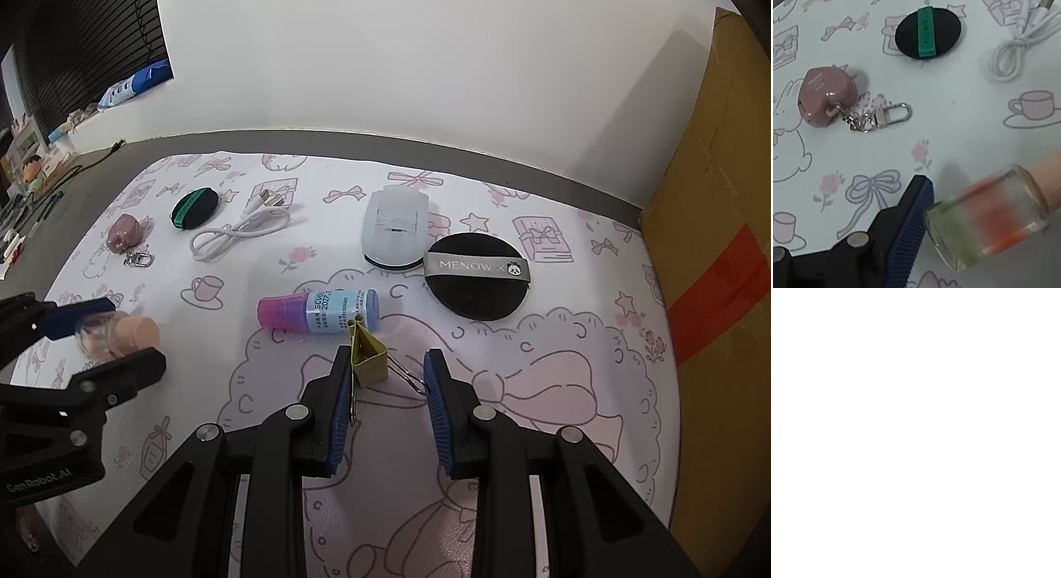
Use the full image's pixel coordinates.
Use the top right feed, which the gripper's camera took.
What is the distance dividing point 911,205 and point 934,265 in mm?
45

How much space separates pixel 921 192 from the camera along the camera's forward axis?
11.2 cm

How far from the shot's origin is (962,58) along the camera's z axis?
171 mm

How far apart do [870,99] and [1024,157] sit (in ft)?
0.306

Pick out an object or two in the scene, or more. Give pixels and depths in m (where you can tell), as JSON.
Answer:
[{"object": "white USB cable", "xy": [1029, 43]}, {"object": "small glass bottle", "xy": [1000, 221]}, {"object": "pink heart keychain", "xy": [827, 97], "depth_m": 0.161}]

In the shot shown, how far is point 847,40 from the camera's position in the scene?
0.202 metres

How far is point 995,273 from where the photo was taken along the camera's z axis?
4.81 inches

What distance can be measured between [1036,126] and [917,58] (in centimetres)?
8.0

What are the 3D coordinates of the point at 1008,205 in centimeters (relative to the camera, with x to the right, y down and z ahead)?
(2.9, 2.1, 9.5)

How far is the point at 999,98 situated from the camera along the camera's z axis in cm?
15.5

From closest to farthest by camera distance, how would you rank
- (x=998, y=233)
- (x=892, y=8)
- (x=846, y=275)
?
(x=846, y=275), (x=998, y=233), (x=892, y=8)

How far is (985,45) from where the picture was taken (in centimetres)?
17.1

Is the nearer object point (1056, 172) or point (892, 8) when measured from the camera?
point (1056, 172)

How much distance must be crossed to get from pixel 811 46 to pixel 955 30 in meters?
0.112

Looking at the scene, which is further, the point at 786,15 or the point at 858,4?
the point at 786,15

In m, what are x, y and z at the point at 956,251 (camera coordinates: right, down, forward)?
(0.011, 0.036, 0.095)

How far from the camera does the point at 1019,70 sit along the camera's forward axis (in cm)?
15.9

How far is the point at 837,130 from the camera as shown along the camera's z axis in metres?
0.172
